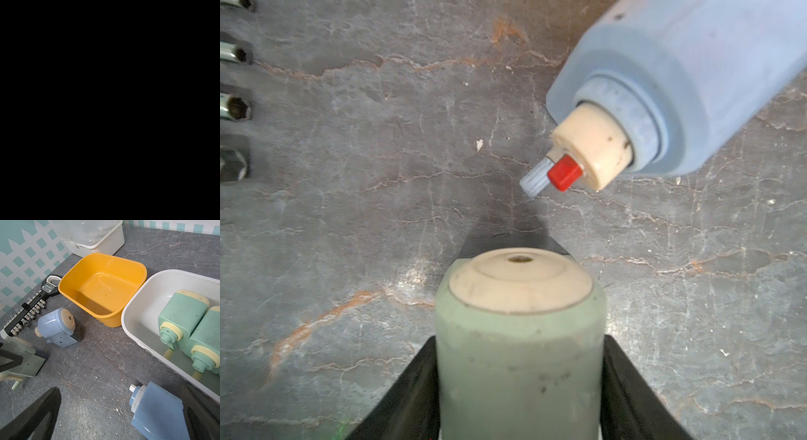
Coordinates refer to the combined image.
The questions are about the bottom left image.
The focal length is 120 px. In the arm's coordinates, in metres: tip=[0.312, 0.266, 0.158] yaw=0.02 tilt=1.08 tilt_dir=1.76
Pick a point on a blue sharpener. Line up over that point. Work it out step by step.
Blue sharpener: pixel (157, 412)
Where the gripper would land: (137, 403)
Gap right in the image ≈ 0.024 m
Gap up in the image ≈ -0.008 m
Image right, in the arm's axes = (cos(yaw), sin(yaw)) = (cos(0.02), sin(0.02)) = (1.000, 0.020)
Image up, in the arm's axes = (-sin(yaw), cos(yaw)) = (-0.020, 1.000)
Move = gap right * image right + gap up * image up = 0.024 * (1.000, 0.020) + (-0.008) * (-0.020, 1.000) = (0.024, -0.008) m
Goal = tip + move = (0.312, 0.266) + (0.024, -0.008) = (0.336, 0.258) m
Length of the move = sqrt(0.024^2 + (-0.008)^2) = 0.025 m
Already lined up (within 0.02 m)? 0.025 >= 0.02, so no
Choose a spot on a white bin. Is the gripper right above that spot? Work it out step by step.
White bin: pixel (136, 326)
Where the gripper would land: (137, 403)
Gap right in the image ≈ -0.003 m
Gap up in the image ≈ 0.151 m
Image right, in the arm's axes = (cos(yaw), sin(yaw)) = (cos(0.02), sin(0.02)) = (1.000, 0.020)
Image up, in the arm's axes = (-sin(yaw), cos(yaw)) = (-0.020, 1.000)
Move = gap right * image right + gap up * image up = -0.003 * (1.000, 0.020) + 0.151 * (-0.020, 1.000) = (-0.006, 0.151) m
Goal = tip + move = (0.312, 0.266) + (-0.006, 0.151) = (0.306, 0.417) m
Length of the move = sqrt((-0.006)^2 + 0.151^2) = 0.151 m
Lined up (within 0.02 m)? 0.151 >= 0.02, so no
